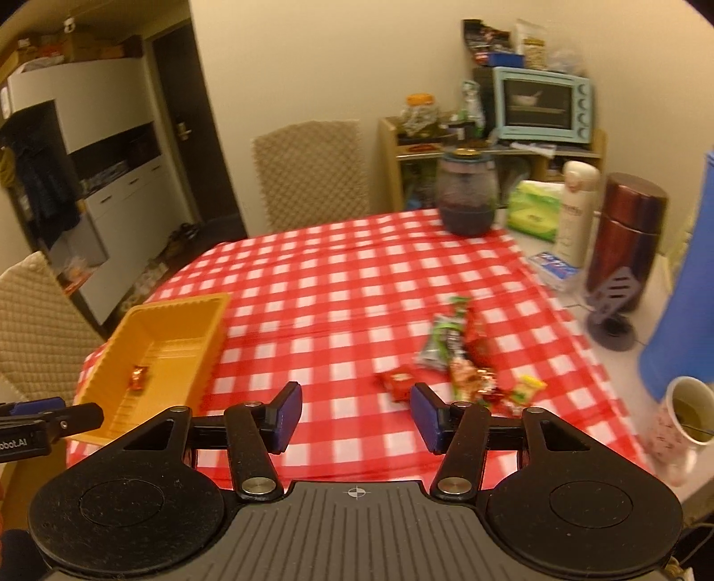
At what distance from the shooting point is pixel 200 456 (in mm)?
340

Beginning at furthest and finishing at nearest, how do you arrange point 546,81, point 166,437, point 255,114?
point 255,114, point 546,81, point 166,437

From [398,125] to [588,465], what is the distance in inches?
56.33

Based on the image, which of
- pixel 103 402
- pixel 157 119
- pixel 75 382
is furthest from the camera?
pixel 157 119

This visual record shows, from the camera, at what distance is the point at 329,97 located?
1254mm

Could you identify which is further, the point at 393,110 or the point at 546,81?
the point at 393,110

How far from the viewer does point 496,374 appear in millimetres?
374

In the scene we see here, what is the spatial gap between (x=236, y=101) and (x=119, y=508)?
1632 mm

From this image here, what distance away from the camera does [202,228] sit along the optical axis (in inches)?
123.52

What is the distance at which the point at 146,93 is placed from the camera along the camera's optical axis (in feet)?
7.304

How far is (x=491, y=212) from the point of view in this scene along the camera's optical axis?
0.613 metres

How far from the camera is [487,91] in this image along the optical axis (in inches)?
41.22

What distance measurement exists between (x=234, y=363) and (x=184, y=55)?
11.094ft

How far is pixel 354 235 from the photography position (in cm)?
72.6

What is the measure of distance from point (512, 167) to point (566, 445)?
1463mm

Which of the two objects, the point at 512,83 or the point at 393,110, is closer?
the point at 512,83

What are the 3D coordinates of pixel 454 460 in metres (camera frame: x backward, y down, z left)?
(-0.066, 0.033, -0.022)

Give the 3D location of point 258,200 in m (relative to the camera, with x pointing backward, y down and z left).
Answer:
(-1.547, -0.532, 0.482)

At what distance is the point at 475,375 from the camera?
0.352m

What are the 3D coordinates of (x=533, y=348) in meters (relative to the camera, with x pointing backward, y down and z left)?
(-0.396, 0.053, -0.235)

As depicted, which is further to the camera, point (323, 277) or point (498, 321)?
point (323, 277)

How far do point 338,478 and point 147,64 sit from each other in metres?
3.638

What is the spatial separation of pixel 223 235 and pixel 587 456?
3.219m
